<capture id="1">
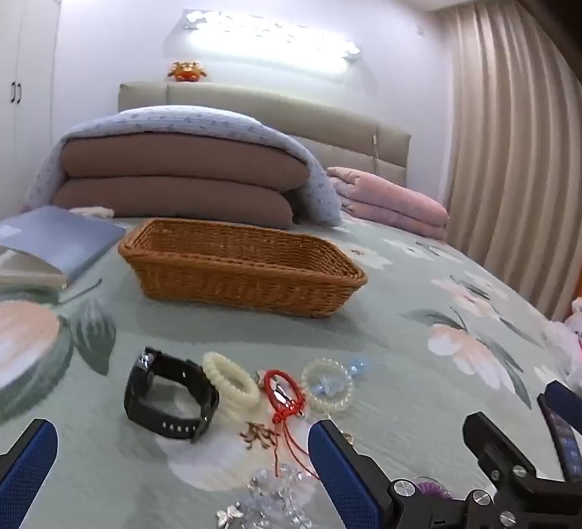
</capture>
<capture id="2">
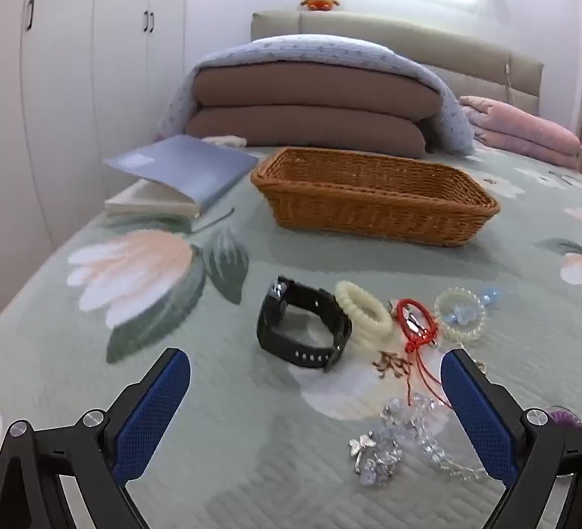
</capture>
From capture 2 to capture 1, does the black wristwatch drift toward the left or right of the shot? left
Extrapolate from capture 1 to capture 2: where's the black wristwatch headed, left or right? right
